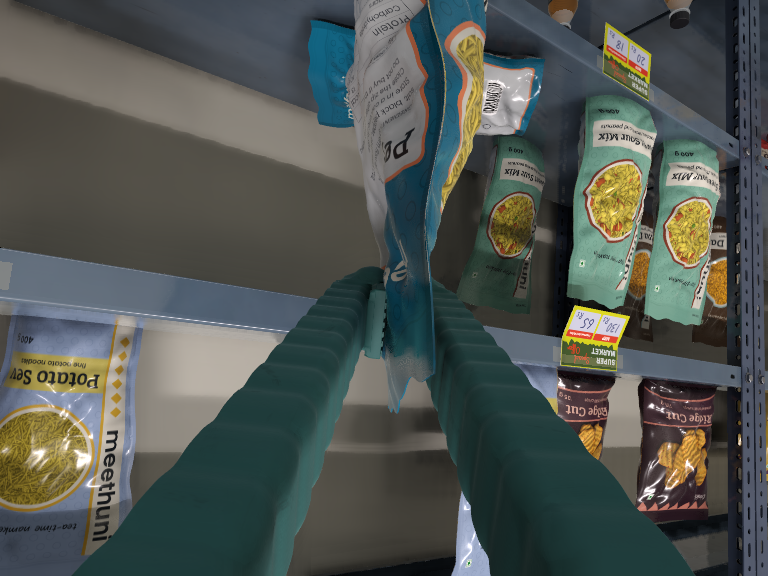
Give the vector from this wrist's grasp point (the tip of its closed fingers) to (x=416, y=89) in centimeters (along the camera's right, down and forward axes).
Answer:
(1.1, -10.6, -6.1)

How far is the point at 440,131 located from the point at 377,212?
0.13 metres

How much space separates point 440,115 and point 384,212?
0.363 ft

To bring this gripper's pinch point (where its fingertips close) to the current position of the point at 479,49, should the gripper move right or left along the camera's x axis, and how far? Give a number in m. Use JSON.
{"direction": "right", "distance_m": 0.050}

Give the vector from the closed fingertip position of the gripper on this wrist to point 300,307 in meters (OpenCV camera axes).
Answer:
(-0.076, 0.003, 0.142)

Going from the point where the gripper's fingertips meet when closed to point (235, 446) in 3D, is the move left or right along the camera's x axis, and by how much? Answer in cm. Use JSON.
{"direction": "left", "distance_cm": 3.4}

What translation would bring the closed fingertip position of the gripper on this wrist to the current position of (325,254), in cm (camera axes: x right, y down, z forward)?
(-10.9, -7.3, 61.8)

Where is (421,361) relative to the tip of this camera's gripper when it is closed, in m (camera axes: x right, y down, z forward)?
(0.009, 0.013, -0.114)

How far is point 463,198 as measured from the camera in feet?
3.65

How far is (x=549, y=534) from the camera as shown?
0.292ft

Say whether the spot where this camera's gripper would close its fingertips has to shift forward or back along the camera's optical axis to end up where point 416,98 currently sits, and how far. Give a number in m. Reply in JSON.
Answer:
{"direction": "back", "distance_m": 0.067}

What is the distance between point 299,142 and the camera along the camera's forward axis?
35.79 inches

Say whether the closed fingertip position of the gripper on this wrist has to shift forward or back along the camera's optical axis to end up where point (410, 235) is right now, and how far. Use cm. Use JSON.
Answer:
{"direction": "back", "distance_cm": 8.9}

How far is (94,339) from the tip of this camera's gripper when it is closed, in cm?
46.6

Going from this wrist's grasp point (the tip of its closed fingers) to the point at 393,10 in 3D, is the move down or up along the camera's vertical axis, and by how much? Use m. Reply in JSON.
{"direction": "up", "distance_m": 0.161}

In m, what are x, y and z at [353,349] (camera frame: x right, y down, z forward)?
(-0.013, 0.026, 0.220)

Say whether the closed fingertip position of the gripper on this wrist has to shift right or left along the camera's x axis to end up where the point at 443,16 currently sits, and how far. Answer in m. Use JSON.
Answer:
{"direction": "right", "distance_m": 0.026}

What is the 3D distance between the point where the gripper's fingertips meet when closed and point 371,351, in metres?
0.04

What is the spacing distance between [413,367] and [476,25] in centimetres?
20.1

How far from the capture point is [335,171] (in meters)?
0.94
